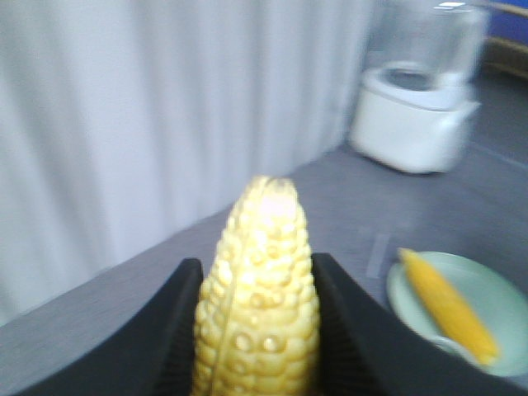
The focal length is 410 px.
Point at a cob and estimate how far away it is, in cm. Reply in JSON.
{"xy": [448, 307], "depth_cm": 56.5}
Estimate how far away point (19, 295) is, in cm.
56.3
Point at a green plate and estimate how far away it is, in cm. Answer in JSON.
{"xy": [501, 305], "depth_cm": 61.8}
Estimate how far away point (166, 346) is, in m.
0.071
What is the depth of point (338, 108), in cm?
89.2
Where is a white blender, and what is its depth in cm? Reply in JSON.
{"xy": [417, 103], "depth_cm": 79.2}
